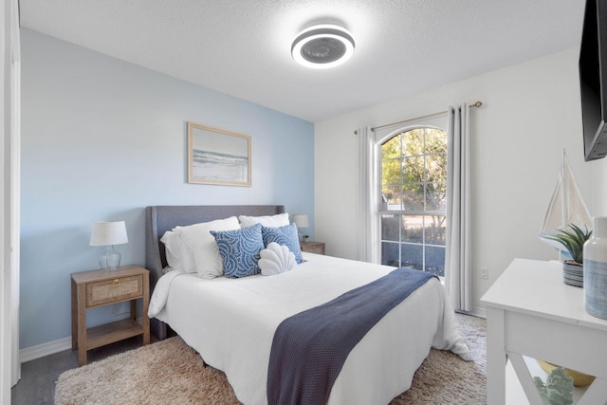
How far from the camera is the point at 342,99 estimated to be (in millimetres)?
3512

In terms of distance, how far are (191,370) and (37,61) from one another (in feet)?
8.63

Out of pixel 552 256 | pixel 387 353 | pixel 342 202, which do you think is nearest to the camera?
pixel 387 353

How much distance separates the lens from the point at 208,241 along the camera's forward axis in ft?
7.90

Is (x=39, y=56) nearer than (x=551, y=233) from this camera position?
No

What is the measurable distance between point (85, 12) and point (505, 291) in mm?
3012

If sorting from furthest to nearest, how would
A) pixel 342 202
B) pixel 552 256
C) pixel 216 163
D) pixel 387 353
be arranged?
pixel 342 202
pixel 216 163
pixel 552 256
pixel 387 353

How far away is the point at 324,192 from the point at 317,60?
2249 mm

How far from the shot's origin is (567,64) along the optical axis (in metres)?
2.43

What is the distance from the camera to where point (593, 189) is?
88.6 inches

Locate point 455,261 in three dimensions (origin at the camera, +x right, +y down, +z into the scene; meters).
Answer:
(1.60, 0.62, 2.94)

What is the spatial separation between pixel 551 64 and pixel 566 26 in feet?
1.51

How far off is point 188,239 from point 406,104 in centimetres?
292

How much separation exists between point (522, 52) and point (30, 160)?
13.7 ft

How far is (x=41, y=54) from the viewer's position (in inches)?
87.0

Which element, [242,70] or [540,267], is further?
[242,70]

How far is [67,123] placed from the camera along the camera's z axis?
2312 mm

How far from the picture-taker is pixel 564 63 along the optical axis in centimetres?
244

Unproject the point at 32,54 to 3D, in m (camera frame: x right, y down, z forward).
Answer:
(-2.10, -1.15, 2.17)

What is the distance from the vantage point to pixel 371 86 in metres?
3.14

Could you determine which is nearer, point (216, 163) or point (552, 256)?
point (552, 256)

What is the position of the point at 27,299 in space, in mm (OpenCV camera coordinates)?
(-2099, 735, 2131)

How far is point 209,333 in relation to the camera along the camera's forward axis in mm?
1791
